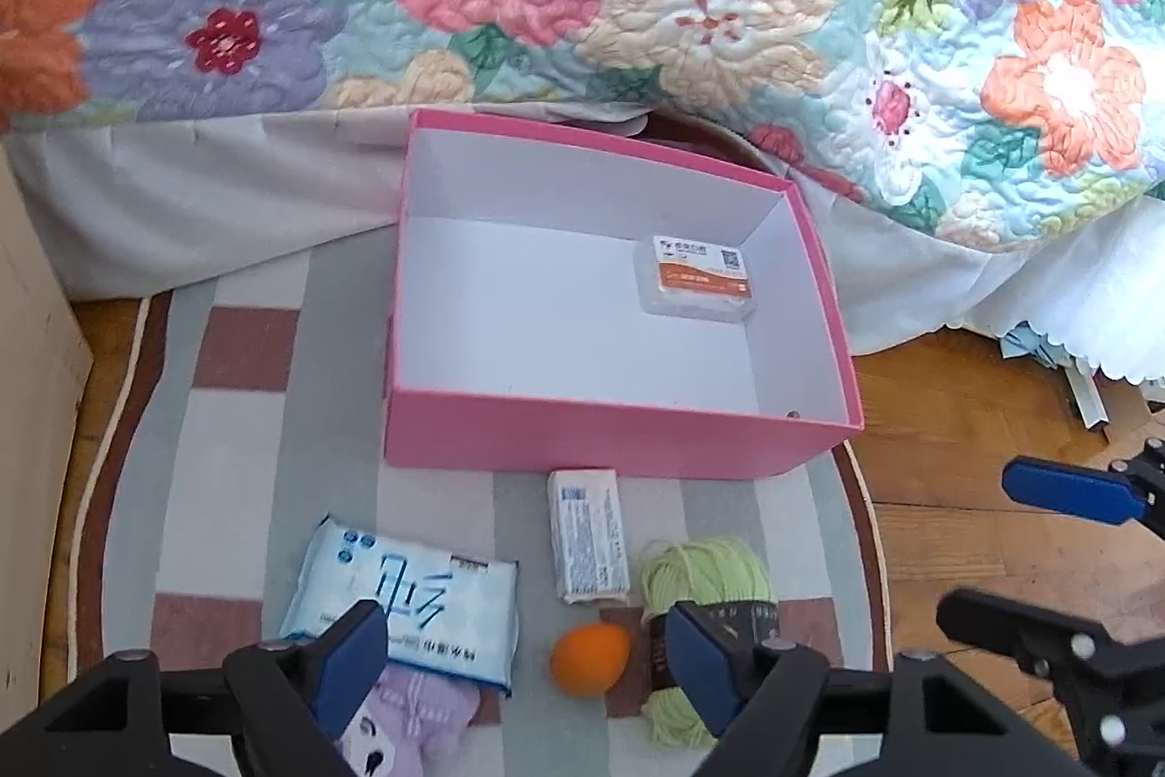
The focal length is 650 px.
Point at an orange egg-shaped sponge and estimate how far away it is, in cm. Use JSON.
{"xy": [589, 656], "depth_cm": 34.1}
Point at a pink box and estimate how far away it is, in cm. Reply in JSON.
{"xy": [525, 354], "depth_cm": 44.8}
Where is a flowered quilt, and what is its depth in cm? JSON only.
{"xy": [991, 85], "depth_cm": 31.1}
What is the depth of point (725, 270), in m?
0.476
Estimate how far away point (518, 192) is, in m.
0.448
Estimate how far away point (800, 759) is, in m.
0.070
